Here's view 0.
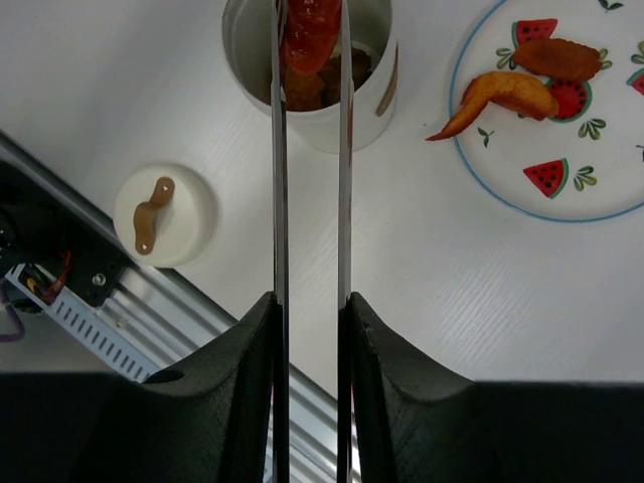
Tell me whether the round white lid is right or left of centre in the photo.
left

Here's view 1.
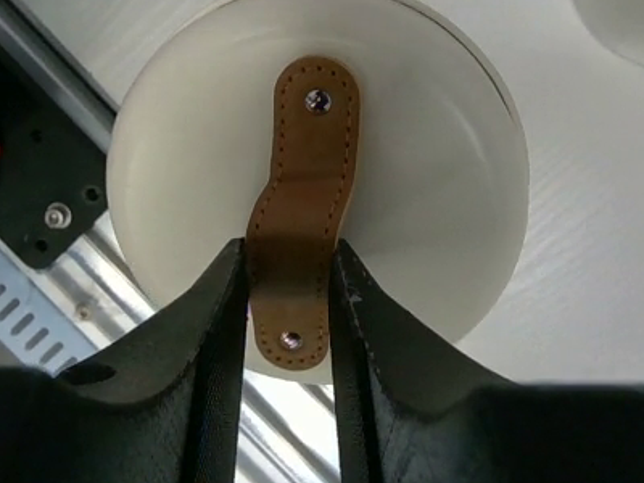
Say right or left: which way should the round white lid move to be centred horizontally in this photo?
left

